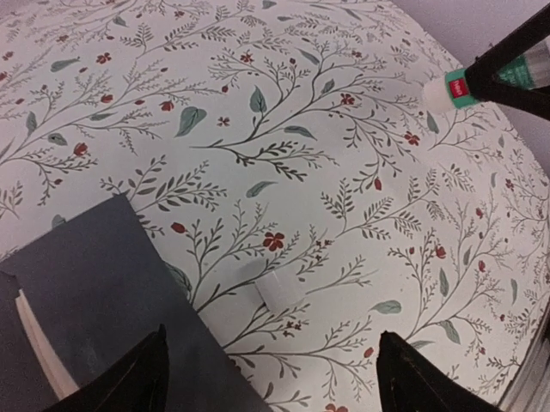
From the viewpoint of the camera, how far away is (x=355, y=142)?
0.244 metres

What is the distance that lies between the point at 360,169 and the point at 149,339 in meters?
0.200

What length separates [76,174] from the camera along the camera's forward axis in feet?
0.585

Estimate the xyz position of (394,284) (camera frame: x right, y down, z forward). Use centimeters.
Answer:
(8.9, 6.0, 19.5)

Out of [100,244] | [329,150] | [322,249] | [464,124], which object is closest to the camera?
[100,244]

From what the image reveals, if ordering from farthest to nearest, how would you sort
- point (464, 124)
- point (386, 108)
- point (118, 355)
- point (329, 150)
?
point (464, 124)
point (386, 108)
point (329, 150)
point (118, 355)

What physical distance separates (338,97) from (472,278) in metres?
0.210

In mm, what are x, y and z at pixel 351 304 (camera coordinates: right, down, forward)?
(53, 68, 183)

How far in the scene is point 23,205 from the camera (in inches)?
6.27

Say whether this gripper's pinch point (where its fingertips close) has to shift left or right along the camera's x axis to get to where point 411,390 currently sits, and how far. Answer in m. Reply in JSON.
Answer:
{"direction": "right", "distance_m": 0.039}

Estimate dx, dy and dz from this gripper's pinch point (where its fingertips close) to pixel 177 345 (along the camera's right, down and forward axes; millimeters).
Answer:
(-54, 29, 52)

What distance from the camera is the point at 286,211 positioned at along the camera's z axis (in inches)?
7.95

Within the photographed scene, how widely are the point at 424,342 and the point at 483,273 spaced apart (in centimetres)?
9.8

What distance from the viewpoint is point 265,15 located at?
1.004ft

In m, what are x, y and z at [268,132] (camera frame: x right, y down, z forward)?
(-0.003, -0.055, 0.227)

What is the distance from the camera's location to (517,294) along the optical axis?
21.7cm

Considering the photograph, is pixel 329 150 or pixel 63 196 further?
pixel 329 150

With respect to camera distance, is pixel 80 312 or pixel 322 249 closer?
pixel 80 312

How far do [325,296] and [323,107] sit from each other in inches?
6.45

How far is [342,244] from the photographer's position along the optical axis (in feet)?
0.658

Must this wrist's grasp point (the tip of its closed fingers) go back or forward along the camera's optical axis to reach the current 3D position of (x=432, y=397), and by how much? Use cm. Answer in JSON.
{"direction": "back", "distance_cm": 4.0}

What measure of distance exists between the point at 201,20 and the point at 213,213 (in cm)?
23.4

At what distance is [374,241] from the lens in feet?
0.678

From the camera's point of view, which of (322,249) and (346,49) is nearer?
(322,249)

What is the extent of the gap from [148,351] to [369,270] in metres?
0.159

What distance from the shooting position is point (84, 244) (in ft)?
0.512

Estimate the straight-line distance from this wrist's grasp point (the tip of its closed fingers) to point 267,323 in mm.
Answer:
77
